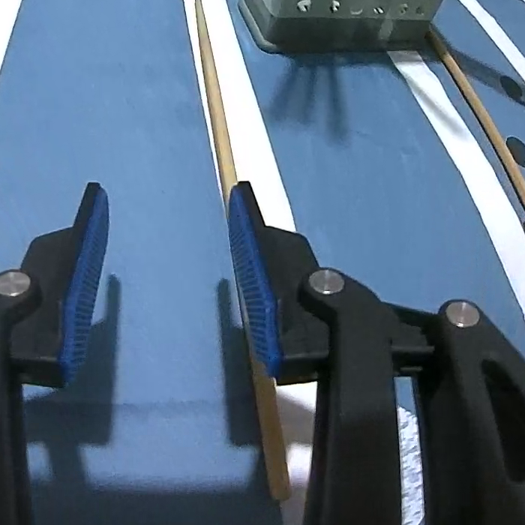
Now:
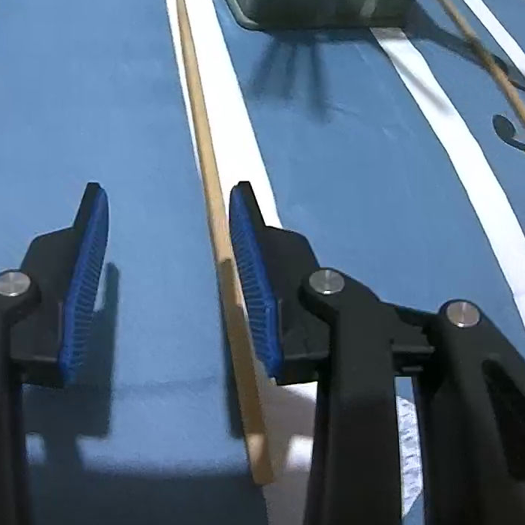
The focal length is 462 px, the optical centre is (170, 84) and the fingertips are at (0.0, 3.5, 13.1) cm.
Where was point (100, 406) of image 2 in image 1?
[104, 416]
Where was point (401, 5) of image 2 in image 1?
[417, 28]
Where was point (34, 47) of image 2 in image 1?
[57, 68]
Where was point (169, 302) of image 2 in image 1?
[181, 320]
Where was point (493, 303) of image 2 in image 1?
[496, 312]
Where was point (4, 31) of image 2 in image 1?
[26, 51]
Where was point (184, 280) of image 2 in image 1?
[195, 301]
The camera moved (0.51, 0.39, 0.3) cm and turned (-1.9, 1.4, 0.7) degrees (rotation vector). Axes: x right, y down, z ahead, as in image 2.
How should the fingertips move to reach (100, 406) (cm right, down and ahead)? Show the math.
Same point in image 1: (104, 416)
Lens distortion: too large to triangulate
Depth ~ 11.8 cm
Right of the camera ~ -2.2 cm
Down from the camera ~ 10.1 cm
From the fingertips = (right, down, depth) - fingertips = (-2.2, 10.1, 11.8) - (0.0, 3.5, 13.1) = (-2.2, 6.6, -1.3) cm
If I closed now, would that point be between the fingertips? no
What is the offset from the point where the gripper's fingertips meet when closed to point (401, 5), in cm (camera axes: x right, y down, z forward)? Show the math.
Same point in image 1: (417, 28)
Lens distortion: too large to triangulate
Depth ~ 28.3 cm
Right of the camera ~ 15.8 cm
Down from the camera ~ -5.4 cm
From the fingertips = (right, down, depth) - fingertips = (15.8, -5.4, 28.3) - (0.0, 3.5, 13.1) = (15.8, -8.9, 15.2) cm
If I closed now, would that point be between the fingertips? no
